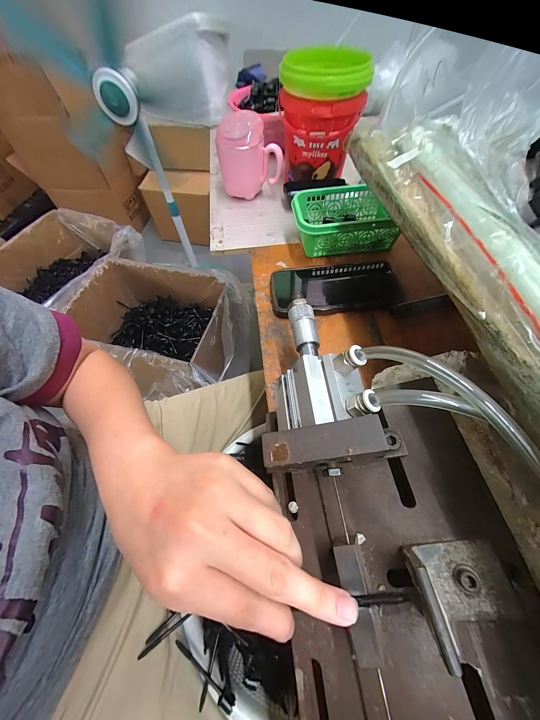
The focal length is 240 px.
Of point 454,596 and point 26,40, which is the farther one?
point 26,40

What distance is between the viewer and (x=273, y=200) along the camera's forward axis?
1.461ft

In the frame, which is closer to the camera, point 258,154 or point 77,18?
point 258,154

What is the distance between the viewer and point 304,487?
0.632 feet

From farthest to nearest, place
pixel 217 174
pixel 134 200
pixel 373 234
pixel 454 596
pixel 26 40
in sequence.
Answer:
pixel 134 200, pixel 26 40, pixel 217 174, pixel 373 234, pixel 454 596

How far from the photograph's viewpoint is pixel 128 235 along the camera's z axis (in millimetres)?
885

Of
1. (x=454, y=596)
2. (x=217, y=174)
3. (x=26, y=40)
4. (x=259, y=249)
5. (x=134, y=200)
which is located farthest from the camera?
(x=134, y=200)

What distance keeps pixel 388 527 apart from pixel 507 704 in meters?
0.08

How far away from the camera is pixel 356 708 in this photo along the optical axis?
135mm

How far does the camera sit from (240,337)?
612 millimetres

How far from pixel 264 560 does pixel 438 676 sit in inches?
4.82

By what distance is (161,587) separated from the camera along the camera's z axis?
103 millimetres

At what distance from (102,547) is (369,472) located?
0.29 metres

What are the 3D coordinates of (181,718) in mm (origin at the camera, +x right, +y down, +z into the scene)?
(-95, 384, 256)

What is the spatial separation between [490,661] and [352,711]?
0.08 metres

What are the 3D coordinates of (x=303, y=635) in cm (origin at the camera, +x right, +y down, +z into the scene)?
(2.2, 17.9, 15.5)

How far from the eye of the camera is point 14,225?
5.086 feet

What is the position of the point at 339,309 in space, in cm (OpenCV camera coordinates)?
(8.8, -6.4, 30.3)

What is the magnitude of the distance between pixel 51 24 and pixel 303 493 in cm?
114.5

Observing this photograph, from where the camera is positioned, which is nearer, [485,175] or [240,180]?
[485,175]

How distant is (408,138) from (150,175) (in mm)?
1456

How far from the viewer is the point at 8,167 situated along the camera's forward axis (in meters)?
1.54

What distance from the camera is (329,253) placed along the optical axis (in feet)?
1.19
